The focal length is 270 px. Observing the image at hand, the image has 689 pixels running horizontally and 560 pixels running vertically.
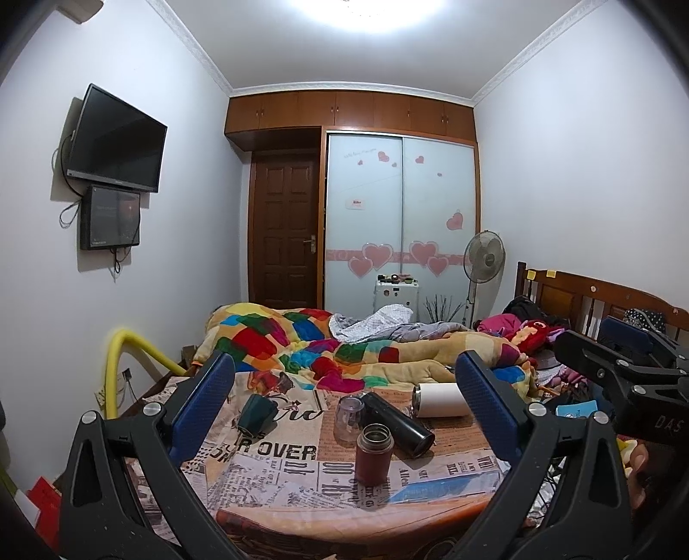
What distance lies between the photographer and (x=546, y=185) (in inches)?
51.94

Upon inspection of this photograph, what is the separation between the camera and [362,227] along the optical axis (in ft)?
7.888

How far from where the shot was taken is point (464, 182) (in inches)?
91.52

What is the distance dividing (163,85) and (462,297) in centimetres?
308.1

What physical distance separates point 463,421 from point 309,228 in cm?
273.0

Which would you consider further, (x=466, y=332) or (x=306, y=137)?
(x=306, y=137)

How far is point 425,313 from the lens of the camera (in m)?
2.424

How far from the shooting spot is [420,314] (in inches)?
94.00

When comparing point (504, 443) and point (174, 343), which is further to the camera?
point (174, 343)

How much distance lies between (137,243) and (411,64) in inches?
96.76

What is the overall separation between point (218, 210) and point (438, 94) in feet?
8.360

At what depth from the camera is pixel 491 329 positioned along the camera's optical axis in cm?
143.5

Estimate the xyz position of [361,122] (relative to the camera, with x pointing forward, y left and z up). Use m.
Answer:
(2.217, -0.146, 1.482)

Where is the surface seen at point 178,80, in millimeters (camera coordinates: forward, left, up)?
(1207, 1203, 1412)

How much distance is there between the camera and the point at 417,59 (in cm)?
160.3

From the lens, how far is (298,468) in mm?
406

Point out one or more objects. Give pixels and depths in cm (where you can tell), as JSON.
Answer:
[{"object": "dark green cup", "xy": [257, 411], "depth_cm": 49.2}, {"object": "table", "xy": [266, 473], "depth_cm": 38.1}, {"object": "maroon flask", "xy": [374, 452], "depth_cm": 34.1}, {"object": "white flask", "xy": [439, 400], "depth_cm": 52.0}, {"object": "black flask", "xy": [398, 422], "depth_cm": 46.9}, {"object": "yellow padded rail", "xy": [113, 366]}]

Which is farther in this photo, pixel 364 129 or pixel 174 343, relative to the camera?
pixel 364 129
